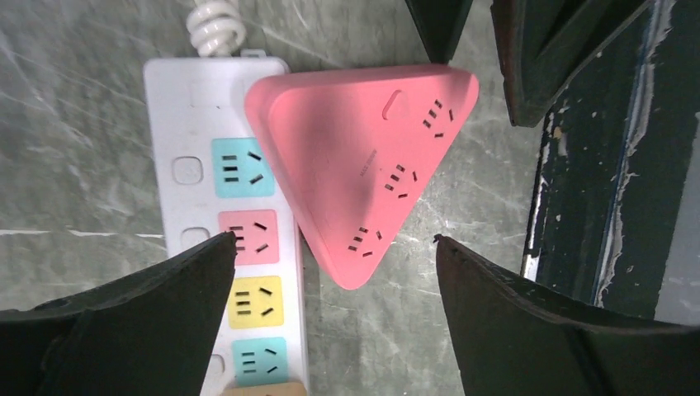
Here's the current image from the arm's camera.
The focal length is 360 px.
[request] Drawing a vertical line through the white power strip located at (222,195), how many of the pink power strip located at (356,128) and the white power strip located at (222,195) lie strictly to its right in the picture: none or one?
[reply] one
[request] Scanning the image from right to left, is the white power strip located at (222,195) passed before the pink power strip located at (356,128)?
[reply] no
